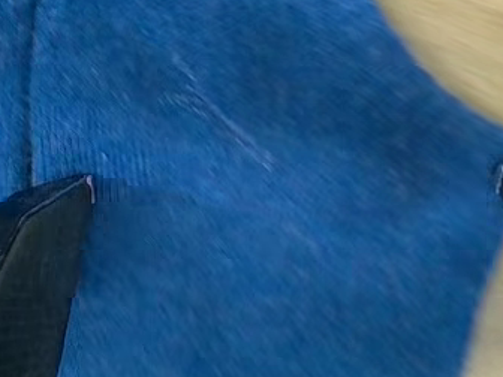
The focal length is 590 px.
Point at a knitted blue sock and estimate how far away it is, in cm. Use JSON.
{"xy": [298, 228], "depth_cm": 10.3}
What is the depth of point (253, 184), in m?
0.103
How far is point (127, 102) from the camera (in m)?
0.098
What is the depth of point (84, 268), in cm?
10.0
